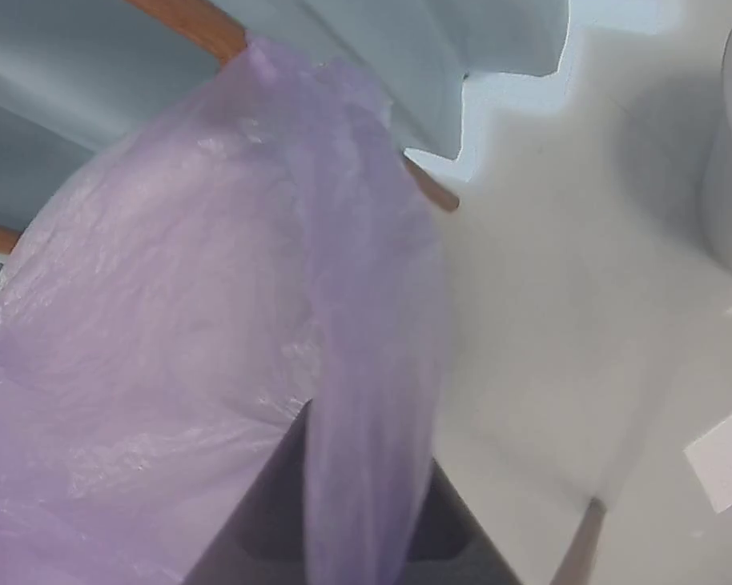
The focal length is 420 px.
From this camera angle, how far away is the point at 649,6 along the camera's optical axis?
44.4 cm

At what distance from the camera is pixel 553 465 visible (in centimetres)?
53.0

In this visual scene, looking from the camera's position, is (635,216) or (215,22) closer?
(215,22)

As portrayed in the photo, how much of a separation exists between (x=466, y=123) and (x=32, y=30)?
555 millimetres

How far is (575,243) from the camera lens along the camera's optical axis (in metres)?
0.524

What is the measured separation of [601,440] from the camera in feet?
1.641

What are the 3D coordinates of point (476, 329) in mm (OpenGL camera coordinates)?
(160, -56, -607)

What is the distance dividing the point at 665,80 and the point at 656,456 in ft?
1.586

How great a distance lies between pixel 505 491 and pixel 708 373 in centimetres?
30.0

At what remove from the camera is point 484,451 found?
1.917 feet

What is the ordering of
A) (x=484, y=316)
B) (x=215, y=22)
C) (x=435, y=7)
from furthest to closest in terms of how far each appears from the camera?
1. (x=484, y=316)
2. (x=435, y=7)
3. (x=215, y=22)

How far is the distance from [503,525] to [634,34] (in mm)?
714

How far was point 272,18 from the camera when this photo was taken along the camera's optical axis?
28.6 centimetres

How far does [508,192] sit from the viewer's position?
553 millimetres

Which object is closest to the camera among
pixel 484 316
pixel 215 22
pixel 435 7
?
pixel 215 22

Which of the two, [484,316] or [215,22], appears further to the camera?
[484,316]

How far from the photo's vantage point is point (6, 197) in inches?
13.71

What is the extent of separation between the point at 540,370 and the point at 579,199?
23.5cm

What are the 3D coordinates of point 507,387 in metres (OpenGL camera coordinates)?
(0.195, -0.137, -0.579)

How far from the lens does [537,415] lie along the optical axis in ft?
1.808

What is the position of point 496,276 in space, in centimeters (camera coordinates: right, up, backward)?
(18.8, 1.9, -59.5)

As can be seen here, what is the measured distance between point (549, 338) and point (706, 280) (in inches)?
8.47

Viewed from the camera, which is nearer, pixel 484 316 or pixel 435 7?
pixel 435 7
